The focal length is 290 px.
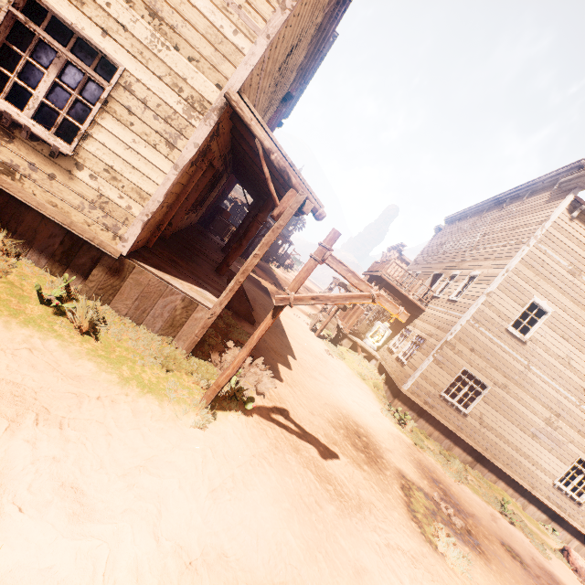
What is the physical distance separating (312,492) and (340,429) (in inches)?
115

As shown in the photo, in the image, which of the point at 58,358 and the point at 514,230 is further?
the point at 514,230

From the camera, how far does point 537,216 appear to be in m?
12.7

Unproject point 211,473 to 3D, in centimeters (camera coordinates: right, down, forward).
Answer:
(-100, 223, 360)

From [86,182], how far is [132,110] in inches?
51.3

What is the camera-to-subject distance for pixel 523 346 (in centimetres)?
1211

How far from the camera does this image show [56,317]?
4113mm

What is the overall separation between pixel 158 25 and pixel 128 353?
15.7ft

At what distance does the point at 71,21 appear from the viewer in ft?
13.0

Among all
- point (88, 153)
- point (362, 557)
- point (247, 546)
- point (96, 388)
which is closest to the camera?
point (247, 546)

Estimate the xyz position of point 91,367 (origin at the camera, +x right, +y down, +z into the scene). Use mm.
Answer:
(-2578, 969, 3758)

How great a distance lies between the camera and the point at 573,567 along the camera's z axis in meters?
9.88

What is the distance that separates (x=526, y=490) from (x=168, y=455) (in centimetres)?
1618

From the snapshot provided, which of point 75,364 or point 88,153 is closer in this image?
point 75,364

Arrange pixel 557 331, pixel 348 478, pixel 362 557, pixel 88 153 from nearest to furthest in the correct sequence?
pixel 362 557 → pixel 88 153 → pixel 348 478 → pixel 557 331

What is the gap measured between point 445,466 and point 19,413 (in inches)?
483

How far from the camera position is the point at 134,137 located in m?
4.47

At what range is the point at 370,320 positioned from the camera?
989 inches

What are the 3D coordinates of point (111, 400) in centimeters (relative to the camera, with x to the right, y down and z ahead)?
(-221, 132, 356)

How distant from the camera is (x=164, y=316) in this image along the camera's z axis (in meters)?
5.30

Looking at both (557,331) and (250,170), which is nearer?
(250,170)

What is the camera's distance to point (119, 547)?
2.40 meters

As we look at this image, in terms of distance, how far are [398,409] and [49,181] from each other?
12.5m
